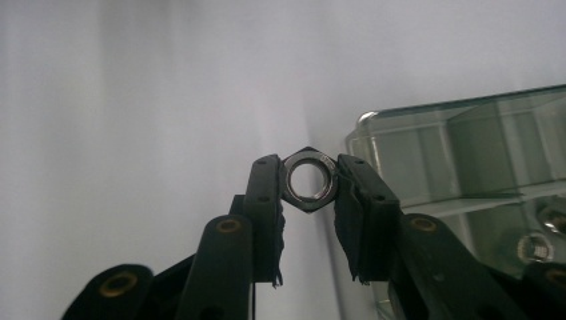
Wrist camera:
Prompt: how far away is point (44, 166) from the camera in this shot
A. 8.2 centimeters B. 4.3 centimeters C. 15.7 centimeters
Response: C.

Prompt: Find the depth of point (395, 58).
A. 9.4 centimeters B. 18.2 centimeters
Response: B.

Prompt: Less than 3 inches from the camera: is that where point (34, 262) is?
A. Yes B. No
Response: B.

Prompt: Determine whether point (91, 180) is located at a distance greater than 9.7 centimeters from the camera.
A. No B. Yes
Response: B.

